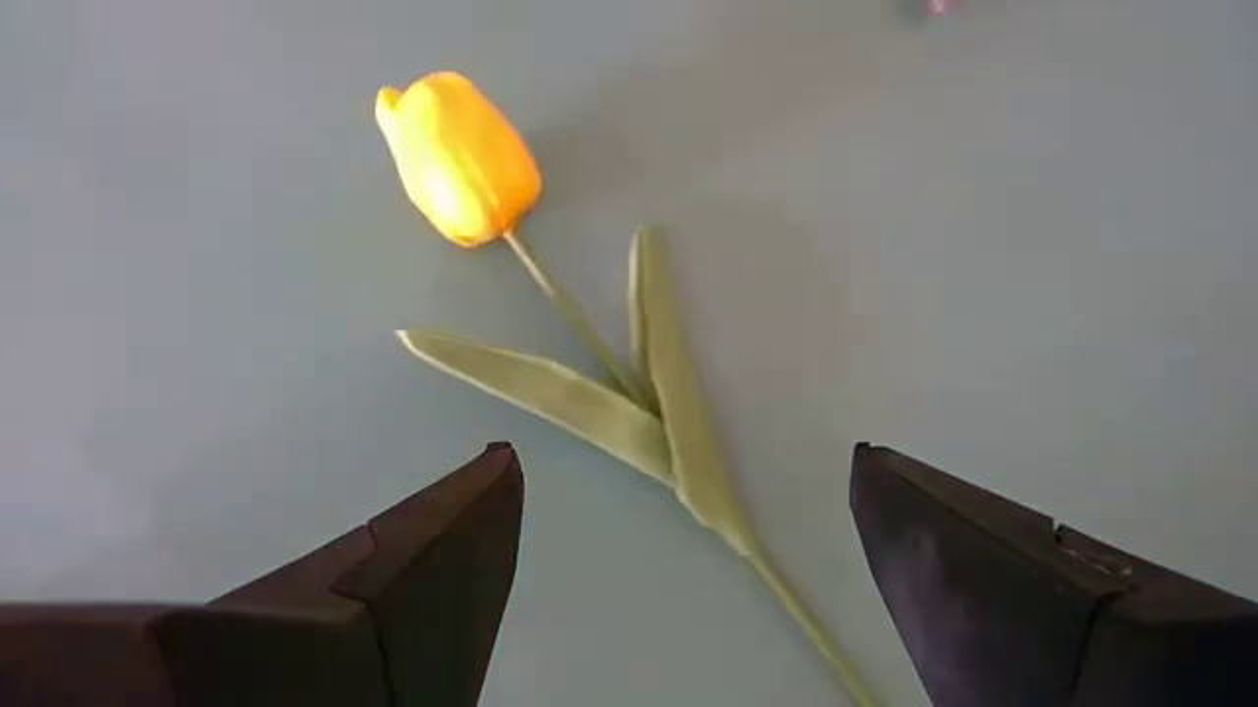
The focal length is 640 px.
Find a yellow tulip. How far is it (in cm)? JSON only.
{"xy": [468, 173], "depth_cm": 16.6}
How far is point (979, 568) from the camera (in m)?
0.073
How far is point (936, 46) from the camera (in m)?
0.206
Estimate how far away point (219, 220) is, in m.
0.192
